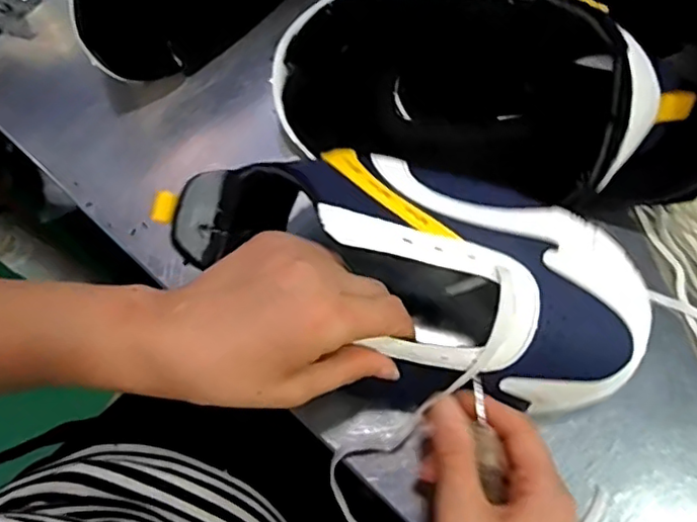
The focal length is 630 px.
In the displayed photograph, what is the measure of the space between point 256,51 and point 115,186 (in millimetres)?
145

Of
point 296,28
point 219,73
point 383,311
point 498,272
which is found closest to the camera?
point 383,311

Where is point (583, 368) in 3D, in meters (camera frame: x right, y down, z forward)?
(0.121, 0.055, 0.322)

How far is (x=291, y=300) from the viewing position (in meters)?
0.278

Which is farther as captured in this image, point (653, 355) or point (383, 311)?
point (653, 355)

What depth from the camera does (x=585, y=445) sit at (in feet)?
1.927

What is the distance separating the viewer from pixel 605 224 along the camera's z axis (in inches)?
16.91

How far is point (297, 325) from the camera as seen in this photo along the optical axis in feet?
0.906

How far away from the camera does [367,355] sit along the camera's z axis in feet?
1.032

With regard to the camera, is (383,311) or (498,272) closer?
(383,311)

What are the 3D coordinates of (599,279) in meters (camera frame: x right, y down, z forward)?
(0.134, 0.010, 0.334)

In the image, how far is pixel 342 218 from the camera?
31.8cm

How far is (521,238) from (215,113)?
247 mm

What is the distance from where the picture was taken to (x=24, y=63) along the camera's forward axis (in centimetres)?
48.9

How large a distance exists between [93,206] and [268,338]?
9.04 inches

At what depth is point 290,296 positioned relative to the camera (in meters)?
0.279

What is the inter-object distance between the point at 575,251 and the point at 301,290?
6.11 inches

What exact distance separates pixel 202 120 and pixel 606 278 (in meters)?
0.297

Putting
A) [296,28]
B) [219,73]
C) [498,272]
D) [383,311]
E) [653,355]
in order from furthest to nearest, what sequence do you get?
[653,355] → [219,73] → [296,28] → [498,272] → [383,311]

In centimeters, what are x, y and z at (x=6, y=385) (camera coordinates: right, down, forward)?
(-17.0, 6.2, 31.2)

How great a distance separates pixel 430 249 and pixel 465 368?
6.6 cm

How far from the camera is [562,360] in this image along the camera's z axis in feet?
1.055

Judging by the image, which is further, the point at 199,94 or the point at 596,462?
the point at 596,462
